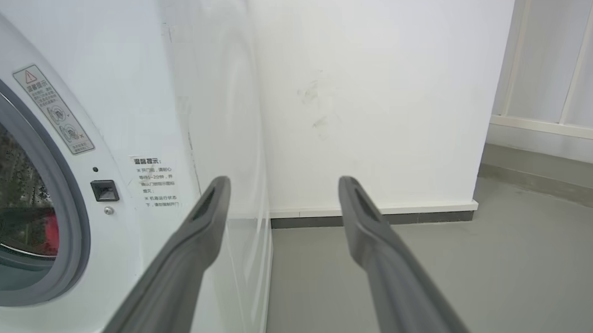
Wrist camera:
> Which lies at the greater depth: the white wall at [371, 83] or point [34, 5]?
The white wall at [371, 83]
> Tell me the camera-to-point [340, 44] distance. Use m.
0.760 metres
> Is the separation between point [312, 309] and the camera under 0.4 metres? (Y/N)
N
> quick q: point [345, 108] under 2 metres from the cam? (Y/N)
Y
